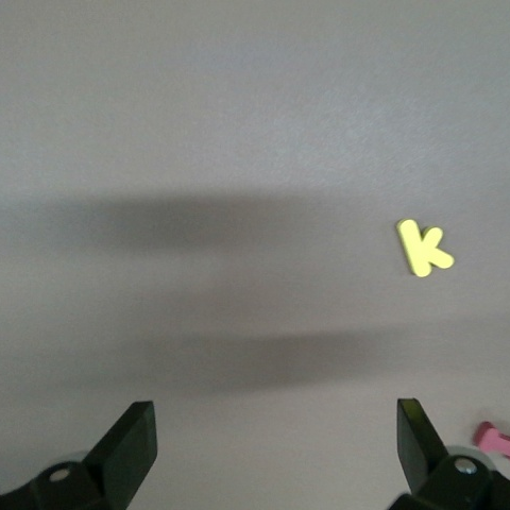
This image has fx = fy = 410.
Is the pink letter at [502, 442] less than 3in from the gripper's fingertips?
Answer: no
